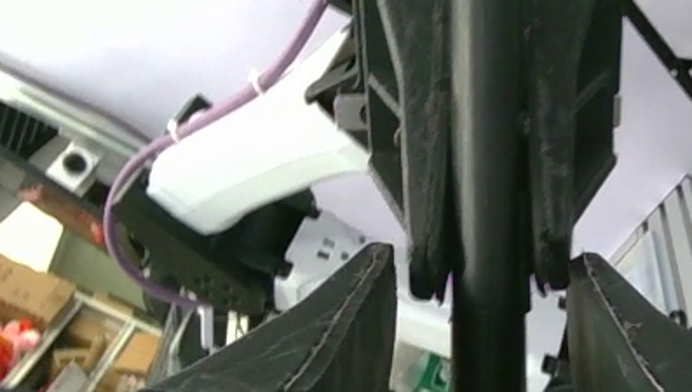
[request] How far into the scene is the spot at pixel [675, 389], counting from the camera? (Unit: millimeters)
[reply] 71 mm
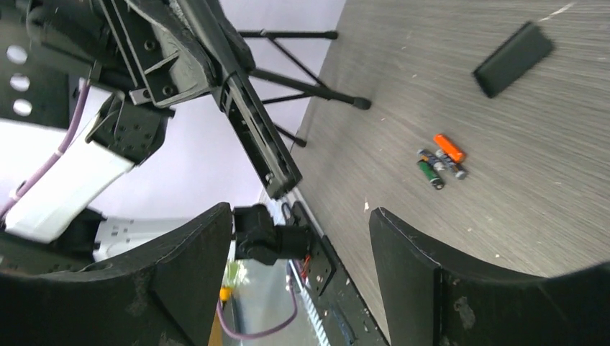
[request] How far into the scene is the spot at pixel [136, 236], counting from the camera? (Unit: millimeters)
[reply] 449 mm
